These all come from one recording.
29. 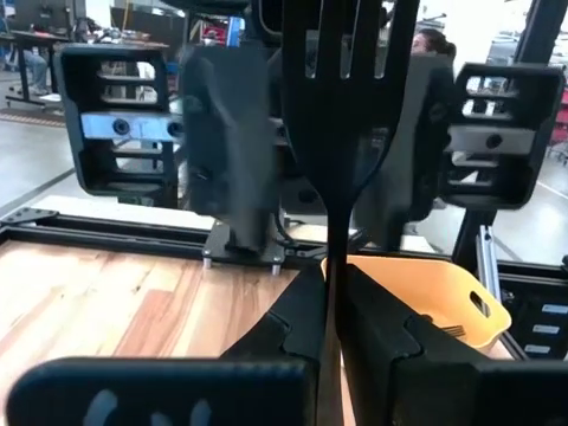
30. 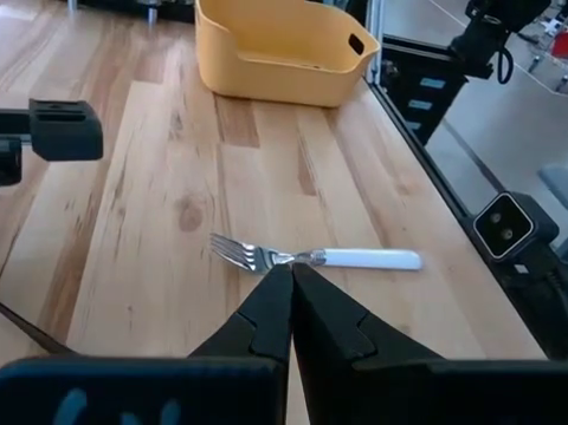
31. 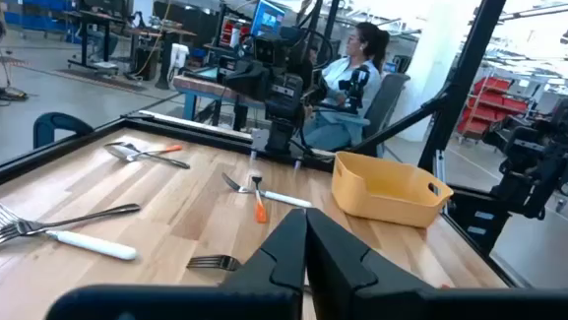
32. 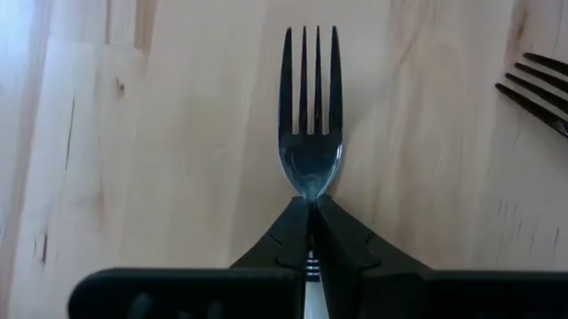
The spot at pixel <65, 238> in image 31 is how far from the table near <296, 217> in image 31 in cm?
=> 35.0 cm
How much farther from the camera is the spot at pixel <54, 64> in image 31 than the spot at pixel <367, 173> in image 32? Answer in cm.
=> 478.3 cm
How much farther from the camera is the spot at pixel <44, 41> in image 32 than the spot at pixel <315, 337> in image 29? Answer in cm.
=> 4.9 cm
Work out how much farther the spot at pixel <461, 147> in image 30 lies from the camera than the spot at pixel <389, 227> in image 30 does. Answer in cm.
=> 209.2 cm
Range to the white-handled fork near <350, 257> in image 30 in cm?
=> 29.2 cm
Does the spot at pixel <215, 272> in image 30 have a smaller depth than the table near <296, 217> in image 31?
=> no
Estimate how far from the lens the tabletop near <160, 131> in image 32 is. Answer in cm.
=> 11.1 cm
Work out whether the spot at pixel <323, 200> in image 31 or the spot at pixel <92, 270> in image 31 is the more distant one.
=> the spot at pixel <323, 200> in image 31
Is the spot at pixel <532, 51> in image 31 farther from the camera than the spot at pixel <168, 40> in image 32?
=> yes
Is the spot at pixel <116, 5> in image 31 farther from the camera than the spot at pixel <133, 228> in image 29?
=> yes
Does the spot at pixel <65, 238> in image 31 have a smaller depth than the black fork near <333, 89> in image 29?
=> no
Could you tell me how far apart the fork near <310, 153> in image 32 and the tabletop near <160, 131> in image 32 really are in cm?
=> 5.8 cm
